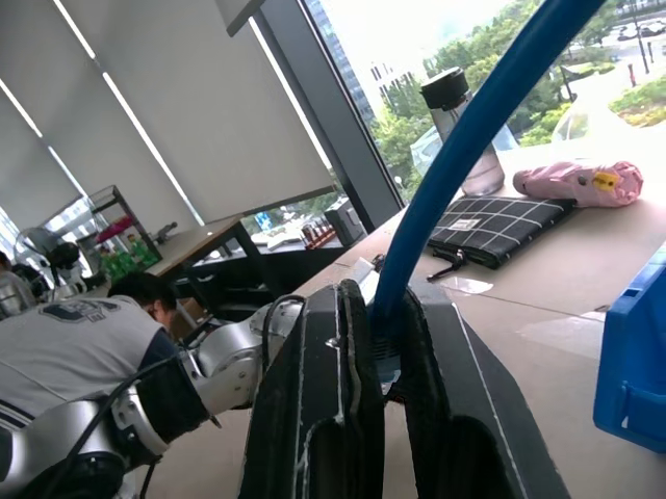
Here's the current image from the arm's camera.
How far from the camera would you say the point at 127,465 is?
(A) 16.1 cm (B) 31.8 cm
(B) 31.8 cm
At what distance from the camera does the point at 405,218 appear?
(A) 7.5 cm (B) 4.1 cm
(A) 7.5 cm
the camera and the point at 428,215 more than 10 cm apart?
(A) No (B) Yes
(A) No
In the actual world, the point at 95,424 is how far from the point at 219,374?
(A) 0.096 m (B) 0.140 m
(A) 0.096 m
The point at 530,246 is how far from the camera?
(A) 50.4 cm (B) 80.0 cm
(A) 50.4 cm
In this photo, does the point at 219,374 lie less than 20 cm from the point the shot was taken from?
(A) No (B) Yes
(A) No
